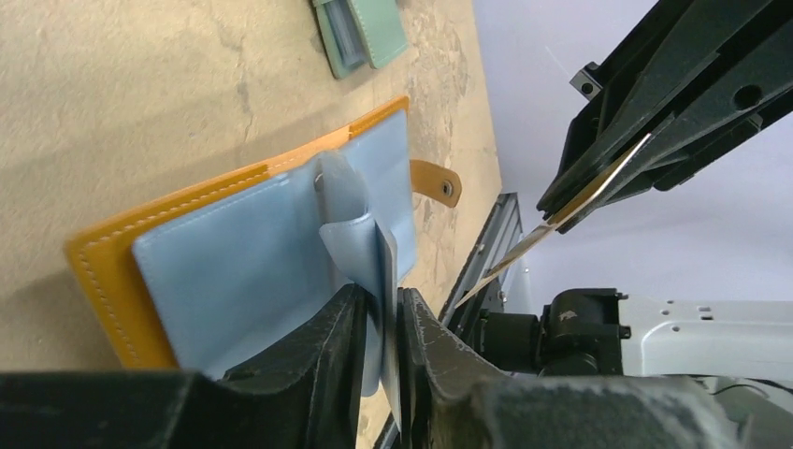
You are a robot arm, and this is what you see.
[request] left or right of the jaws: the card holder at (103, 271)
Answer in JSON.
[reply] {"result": "left"}
